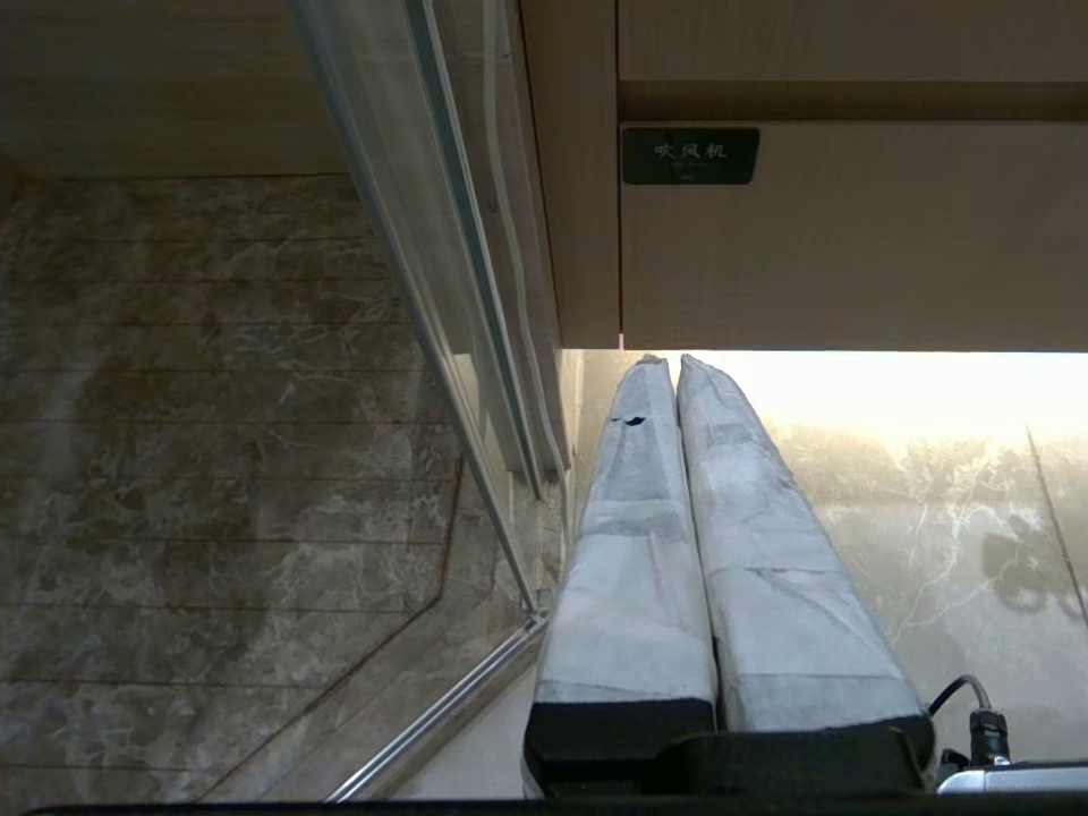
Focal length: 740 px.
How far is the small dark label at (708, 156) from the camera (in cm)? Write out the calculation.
Actual size ~ 9.2 cm
Edge pixels: (622, 156), (755, 156)
Size in the image = 755 - 622 = 133 px
Distance from the camera = focal length * actual size / size in the image = 740 * 9.2 / 133 = 51.2 cm
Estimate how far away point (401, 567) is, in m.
0.763
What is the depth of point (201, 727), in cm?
67.9
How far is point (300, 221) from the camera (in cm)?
104.0
